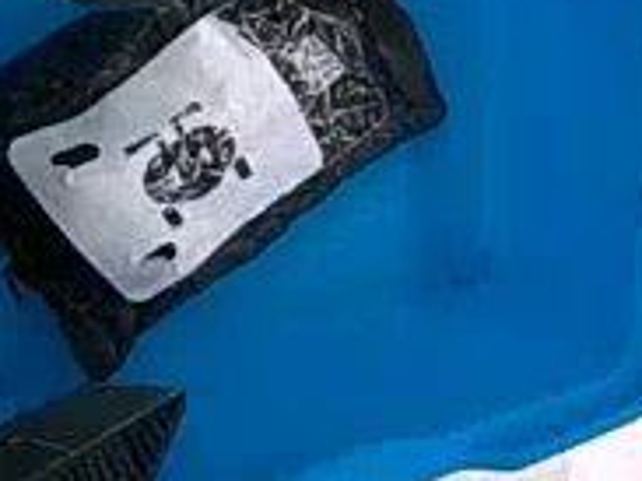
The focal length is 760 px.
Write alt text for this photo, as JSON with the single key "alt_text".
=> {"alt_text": "A black packet with a white label lies on a blue surface, with a dark ridged gripper finger at the lower left."}
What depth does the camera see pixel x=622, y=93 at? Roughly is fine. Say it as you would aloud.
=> Two hundred twenty-seven millimetres
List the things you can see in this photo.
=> There is a dark packet with a label, a blue surface or container beneath it, and a dark ridged gripper finger at the lower left.
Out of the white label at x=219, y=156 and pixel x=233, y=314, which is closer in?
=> The white label at x=219, y=156
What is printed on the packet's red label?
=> The label is actually white, and it has dark shapes on it, including a round patterned one in the middle.
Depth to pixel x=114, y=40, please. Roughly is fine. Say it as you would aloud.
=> Two hundred fourteen millimetres
